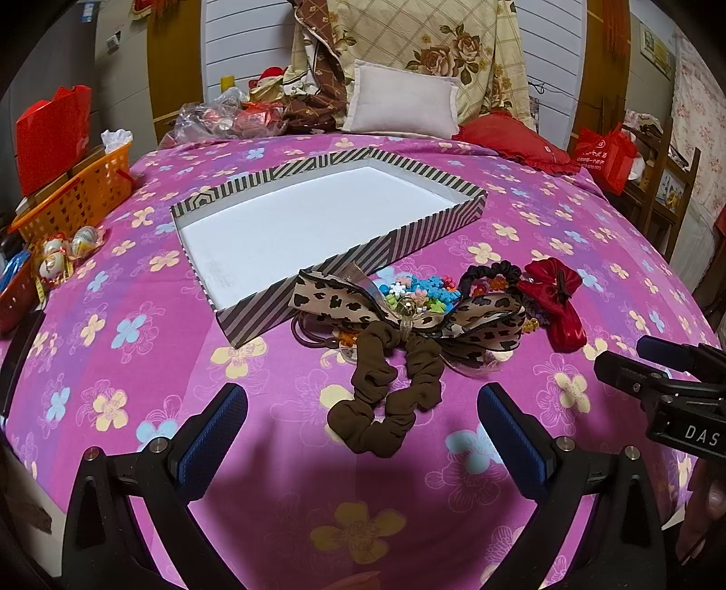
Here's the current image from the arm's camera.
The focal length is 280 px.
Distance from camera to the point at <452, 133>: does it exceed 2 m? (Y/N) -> N
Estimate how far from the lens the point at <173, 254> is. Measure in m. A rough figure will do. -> The depth is 0.26 m.
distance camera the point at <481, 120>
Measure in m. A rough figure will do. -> 0.73 m or so.
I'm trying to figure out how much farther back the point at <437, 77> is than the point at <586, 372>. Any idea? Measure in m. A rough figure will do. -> Roughly 0.63 m farther from the camera.
